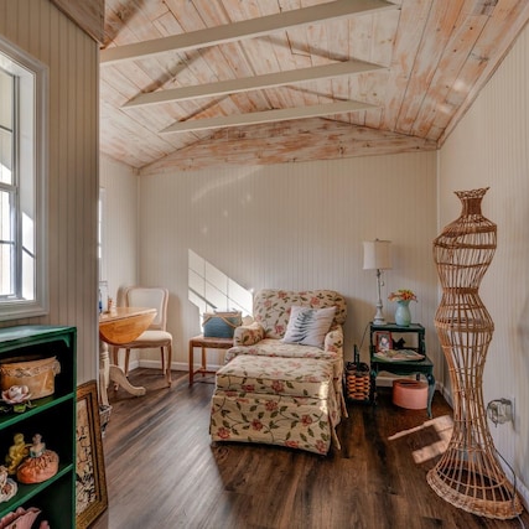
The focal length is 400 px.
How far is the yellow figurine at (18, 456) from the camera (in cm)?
153.5
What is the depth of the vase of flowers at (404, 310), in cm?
353.8
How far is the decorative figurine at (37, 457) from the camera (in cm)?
154.5
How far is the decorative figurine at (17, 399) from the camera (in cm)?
141.8
